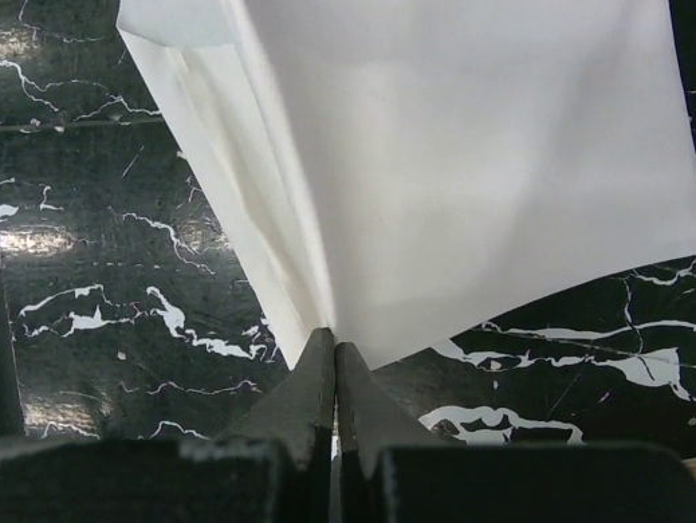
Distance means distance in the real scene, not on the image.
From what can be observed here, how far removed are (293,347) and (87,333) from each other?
0.09 meters

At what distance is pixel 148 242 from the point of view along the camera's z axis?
0.670ft

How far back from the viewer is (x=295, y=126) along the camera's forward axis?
0.515ft

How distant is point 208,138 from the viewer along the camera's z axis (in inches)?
7.46

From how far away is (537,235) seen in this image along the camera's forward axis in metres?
0.17

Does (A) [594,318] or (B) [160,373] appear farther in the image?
(B) [160,373]

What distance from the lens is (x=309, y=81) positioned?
0.16m

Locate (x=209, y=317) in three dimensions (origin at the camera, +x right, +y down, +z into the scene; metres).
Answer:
(-0.054, 0.022, 0.204)

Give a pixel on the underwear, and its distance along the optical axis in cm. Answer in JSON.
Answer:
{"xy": [444, 132], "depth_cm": 16.4}

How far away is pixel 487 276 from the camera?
16.7cm

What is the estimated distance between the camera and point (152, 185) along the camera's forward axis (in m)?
0.20

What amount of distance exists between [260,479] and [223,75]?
0.575 feet

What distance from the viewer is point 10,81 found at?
206 mm

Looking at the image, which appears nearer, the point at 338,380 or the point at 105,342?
the point at 338,380

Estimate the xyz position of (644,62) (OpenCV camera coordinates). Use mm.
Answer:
(90, -60, 161)

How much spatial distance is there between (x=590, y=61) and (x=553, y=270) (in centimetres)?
6.4

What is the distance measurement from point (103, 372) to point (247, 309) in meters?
0.07

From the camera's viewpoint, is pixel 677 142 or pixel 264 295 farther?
pixel 264 295
